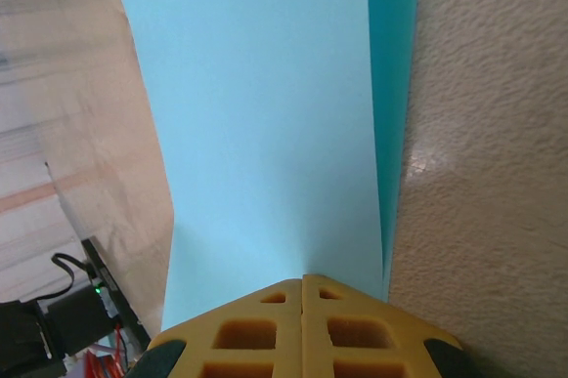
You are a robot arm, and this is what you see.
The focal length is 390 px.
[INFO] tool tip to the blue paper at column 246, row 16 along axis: 0.7 cm
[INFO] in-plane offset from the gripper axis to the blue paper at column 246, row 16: Left by 1.2 cm, up by 6.4 cm
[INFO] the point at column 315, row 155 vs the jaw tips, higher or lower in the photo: Higher
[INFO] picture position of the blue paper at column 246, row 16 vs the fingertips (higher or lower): Higher
